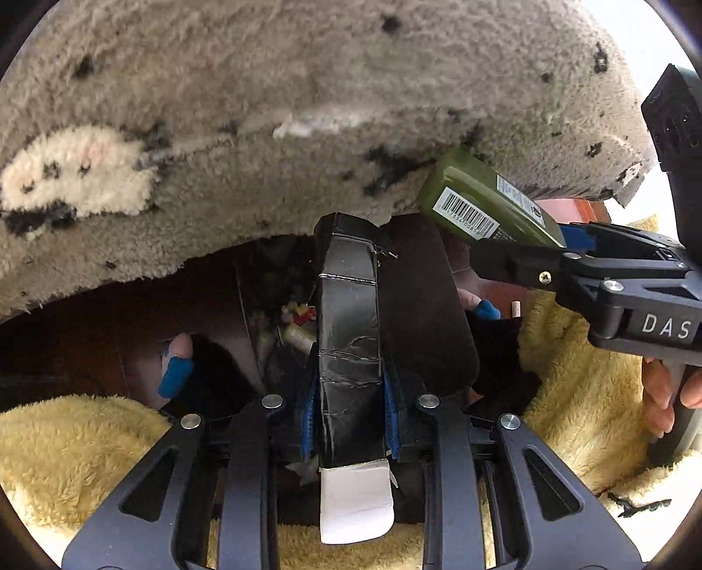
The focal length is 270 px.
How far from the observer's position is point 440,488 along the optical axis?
0.045 meters

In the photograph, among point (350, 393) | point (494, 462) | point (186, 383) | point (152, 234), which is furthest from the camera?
point (186, 383)

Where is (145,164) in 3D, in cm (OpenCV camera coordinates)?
(-7.8, -4.5, 7.3)

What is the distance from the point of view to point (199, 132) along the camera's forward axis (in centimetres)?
7.4

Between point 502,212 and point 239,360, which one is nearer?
point 502,212

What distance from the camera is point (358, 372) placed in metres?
0.091

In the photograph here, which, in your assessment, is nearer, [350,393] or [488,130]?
[350,393]

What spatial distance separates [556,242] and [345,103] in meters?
0.109

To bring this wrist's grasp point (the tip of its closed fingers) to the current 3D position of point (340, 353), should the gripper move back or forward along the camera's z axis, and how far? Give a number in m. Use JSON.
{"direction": "back", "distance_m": 0.040}

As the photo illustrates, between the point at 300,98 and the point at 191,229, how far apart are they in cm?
8.7

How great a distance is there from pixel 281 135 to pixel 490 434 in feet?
0.418

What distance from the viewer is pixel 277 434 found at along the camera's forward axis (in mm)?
68

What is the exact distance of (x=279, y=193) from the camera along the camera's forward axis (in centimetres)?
12.8

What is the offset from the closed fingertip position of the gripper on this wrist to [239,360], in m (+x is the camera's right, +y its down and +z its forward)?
(-0.173, 0.087, 0.251)

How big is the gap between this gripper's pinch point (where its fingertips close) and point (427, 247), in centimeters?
16.0

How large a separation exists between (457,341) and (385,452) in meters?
0.176

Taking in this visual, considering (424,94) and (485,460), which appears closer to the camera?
(485,460)

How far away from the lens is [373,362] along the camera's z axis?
0.094 m

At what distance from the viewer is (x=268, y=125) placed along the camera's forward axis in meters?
0.085

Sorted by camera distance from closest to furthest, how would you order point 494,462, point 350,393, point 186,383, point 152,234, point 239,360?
point 494,462
point 350,393
point 152,234
point 186,383
point 239,360

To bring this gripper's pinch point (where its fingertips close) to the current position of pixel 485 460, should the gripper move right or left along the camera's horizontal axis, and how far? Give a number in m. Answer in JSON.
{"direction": "right", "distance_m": 0.040}

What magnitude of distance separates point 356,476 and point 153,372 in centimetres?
44.0

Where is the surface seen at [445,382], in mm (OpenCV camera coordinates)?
(88, 94, 229)

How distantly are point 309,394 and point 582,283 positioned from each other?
0.099 metres

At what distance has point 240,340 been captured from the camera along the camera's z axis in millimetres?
397

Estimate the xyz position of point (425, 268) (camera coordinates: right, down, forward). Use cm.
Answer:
(7.0, -1.3, 25.0)

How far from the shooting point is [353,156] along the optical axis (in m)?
0.120
